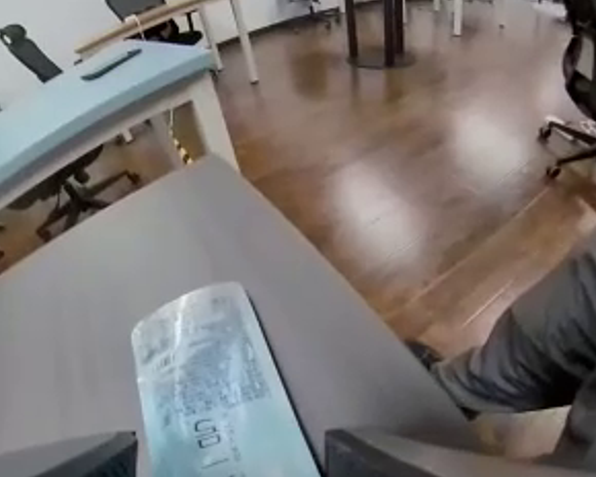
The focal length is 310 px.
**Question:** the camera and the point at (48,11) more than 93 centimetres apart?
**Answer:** yes

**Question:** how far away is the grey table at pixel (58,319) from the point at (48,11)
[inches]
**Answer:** 141.4 inches

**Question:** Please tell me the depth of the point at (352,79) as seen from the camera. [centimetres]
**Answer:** 217.2 centimetres

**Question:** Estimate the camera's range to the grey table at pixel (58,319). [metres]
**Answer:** 0.142 metres

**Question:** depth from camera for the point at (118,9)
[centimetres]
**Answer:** 202.4 centimetres

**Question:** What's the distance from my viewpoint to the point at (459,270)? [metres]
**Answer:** 1.026 metres

